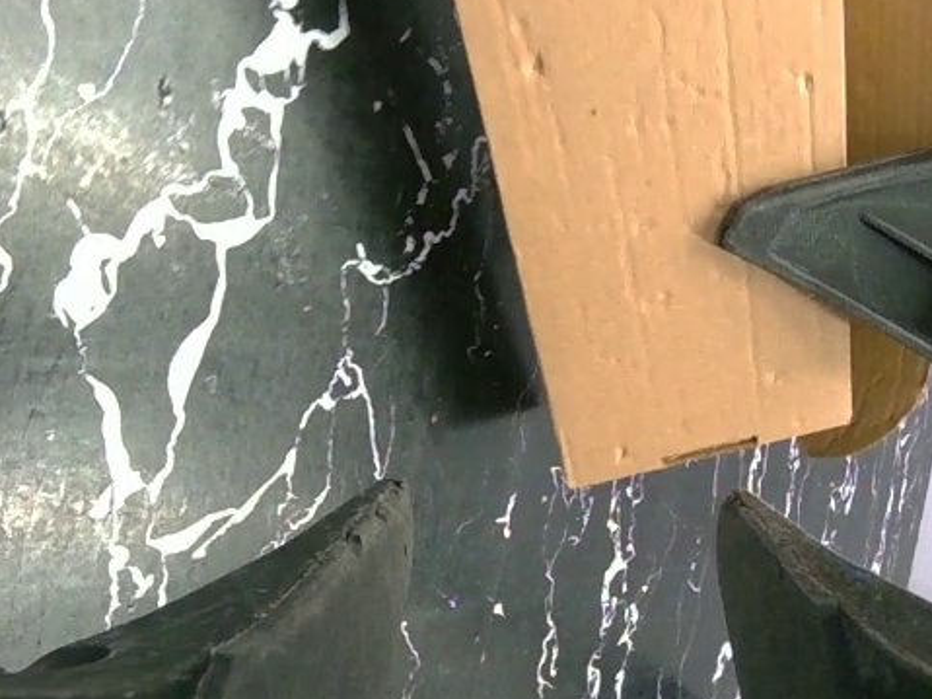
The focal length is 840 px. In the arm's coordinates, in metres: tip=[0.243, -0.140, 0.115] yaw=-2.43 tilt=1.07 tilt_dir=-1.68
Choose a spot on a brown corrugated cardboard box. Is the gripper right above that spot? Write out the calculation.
Brown corrugated cardboard box: pixel (648, 36)
Spot straight below the gripper: (236, 416)
Error right in the picture ≈ 0.071 m
Error up in the picture ≈ 0.090 m
Picture right, in the arm's axes = (cos(yaw), sin(yaw)) = (cos(-2.43), sin(-2.43)) = (-0.757, -0.653)
Picture up, in the arm's axes = (-sin(yaw), cos(yaw)) = (0.653, -0.757)
Move = error right * picture right + error up * picture up = 0.071 * (-0.757, -0.653) + 0.090 * (0.653, -0.757) = (0.005, -0.114) m
Goal = tip + move = (0.243, -0.140) + (0.005, -0.114) = (0.248, -0.254) m
Length of the move = sqrt(0.005^2 + (-0.114)^2) = 0.114 m
Lined up (within 0.02 m)? 0.114 >= 0.02, so no
